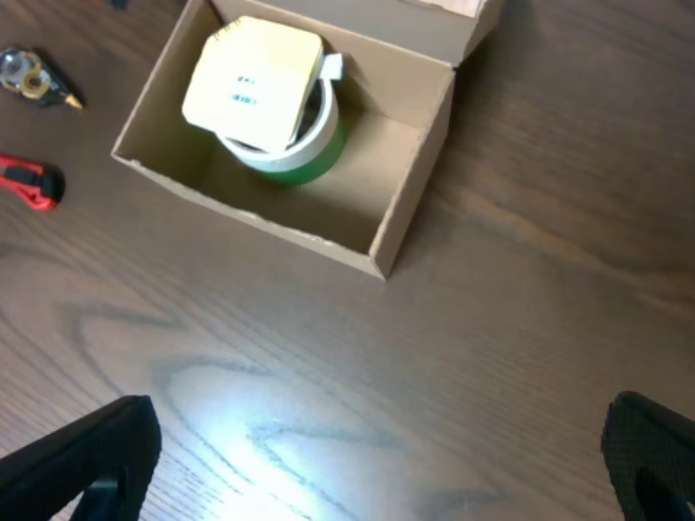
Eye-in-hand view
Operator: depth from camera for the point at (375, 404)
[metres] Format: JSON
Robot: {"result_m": 0.361}
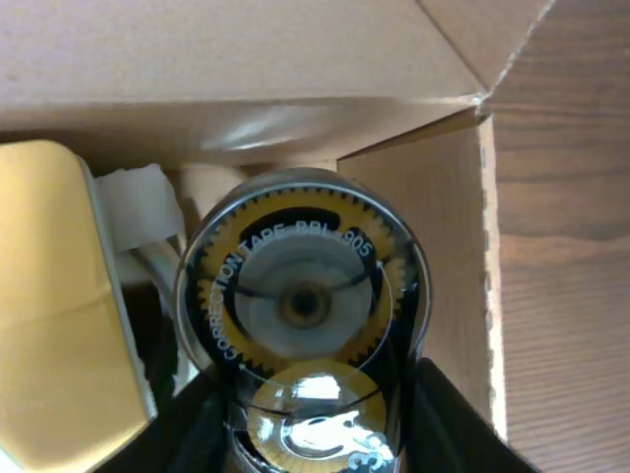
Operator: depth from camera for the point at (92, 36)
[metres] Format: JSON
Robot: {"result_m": 0.084}
